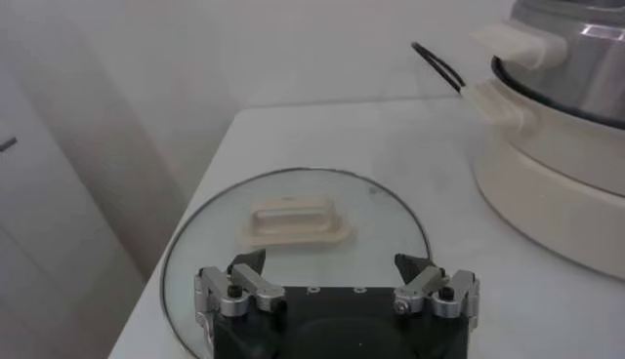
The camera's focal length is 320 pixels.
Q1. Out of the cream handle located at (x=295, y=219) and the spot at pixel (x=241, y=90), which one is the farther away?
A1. spot at pixel (x=241, y=90)

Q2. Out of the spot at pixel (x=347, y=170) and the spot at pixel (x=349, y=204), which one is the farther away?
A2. spot at pixel (x=347, y=170)

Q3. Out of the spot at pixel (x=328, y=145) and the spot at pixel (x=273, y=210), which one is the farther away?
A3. spot at pixel (x=328, y=145)

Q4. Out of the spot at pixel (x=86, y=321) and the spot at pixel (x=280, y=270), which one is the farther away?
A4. spot at pixel (x=86, y=321)

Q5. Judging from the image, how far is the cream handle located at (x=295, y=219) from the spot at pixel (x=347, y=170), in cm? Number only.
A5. 16.0

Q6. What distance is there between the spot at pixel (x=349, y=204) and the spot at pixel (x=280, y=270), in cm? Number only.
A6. 12.3

